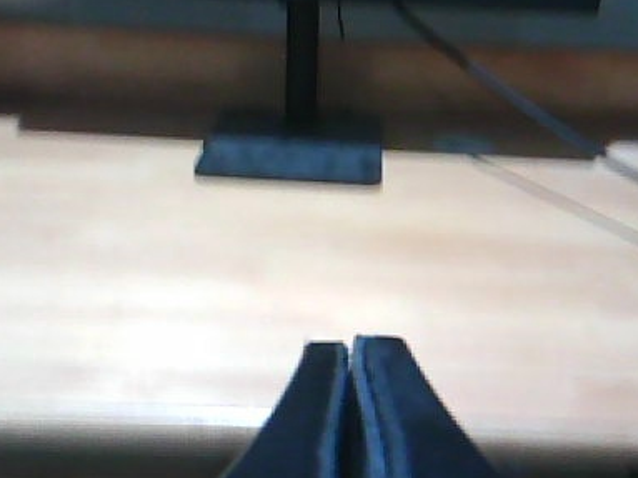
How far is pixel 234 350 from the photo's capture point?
0.524 metres

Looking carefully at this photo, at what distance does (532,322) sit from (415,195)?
21.3cm

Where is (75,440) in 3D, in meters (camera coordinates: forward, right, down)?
(0.477, -0.134, 0.112)

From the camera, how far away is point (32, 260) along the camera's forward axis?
24.33 inches

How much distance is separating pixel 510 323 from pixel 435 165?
0.282 metres

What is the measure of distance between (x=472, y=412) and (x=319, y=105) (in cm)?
52.2

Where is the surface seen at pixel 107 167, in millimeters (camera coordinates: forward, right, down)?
(782, -197, -68)

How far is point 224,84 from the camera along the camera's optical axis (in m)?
0.925

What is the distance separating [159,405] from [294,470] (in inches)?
16.15

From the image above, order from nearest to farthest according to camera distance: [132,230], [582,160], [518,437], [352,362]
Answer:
[352,362] < [518,437] < [132,230] < [582,160]

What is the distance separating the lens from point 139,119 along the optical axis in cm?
90.0

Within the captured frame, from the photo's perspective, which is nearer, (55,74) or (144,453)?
(144,453)

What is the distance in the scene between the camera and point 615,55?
90.1 cm

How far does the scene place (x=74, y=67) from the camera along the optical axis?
92.8cm

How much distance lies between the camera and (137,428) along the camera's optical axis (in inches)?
18.56

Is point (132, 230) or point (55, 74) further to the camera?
point (55, 74)

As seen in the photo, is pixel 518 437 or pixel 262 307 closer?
pixel 518 437

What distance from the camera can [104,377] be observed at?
1.634ft

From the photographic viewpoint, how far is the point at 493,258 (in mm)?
641

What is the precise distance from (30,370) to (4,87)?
1.766 feet

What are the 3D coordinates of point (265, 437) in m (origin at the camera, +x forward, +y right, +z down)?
(0.089, -0.005, 0.021)

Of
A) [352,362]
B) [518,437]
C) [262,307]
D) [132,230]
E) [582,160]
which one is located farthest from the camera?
[582,160]
